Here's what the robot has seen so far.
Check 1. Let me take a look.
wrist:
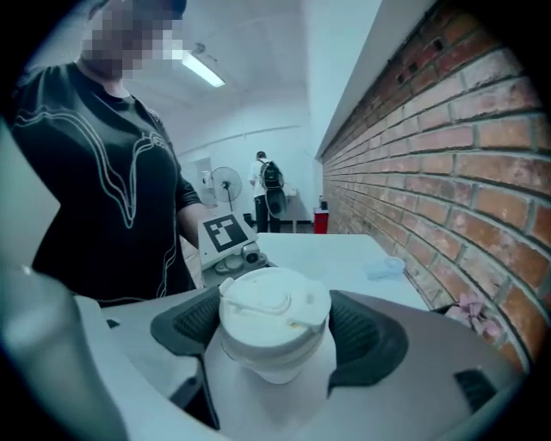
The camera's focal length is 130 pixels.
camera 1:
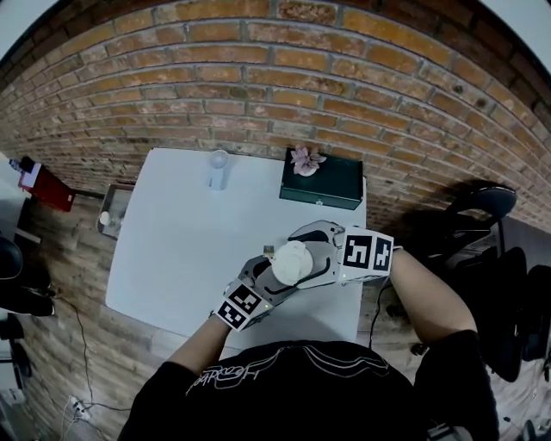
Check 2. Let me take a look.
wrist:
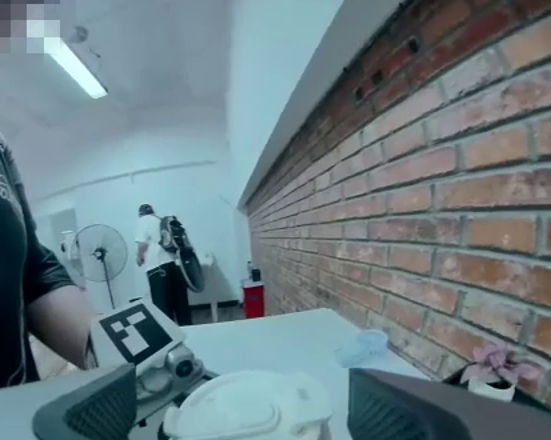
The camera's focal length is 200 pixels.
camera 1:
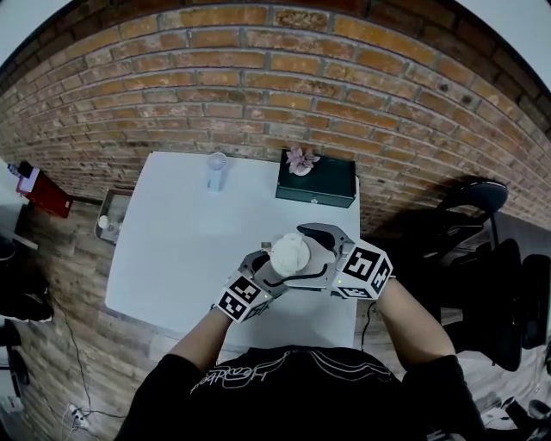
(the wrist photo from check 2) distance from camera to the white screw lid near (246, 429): 0.2 feet.
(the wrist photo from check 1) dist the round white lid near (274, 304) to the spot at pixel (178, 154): 14.4 feet.
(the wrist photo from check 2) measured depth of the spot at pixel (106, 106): 7.7 feet.
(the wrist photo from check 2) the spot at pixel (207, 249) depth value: 8.7 feet.
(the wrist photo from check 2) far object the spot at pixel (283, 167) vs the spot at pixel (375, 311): The spot at pixel (283, 167).
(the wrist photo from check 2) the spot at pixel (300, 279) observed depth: 3.2 feet.
